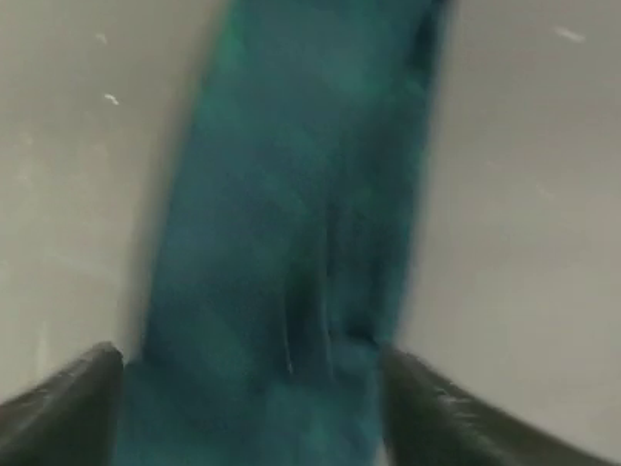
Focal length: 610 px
Input: Give the distance from the end effector fingertips to the teal fabric located at [250, 429]. In millimetres, please.
Output: 109 mm
